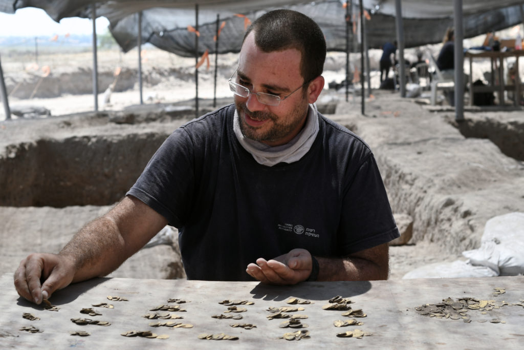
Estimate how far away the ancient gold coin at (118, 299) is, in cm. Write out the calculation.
Opposite edges: (107, 298), (128, 299)
Physical size ≈ 3.7 cm
Size in the image = √((128 - 107)² + (299 - 298)²) = 21 px
Focal length ≈ 1090 px
Depth = focal length × physical size / size in the image = 1090 × 3.7 / 21 = 192.0 cm
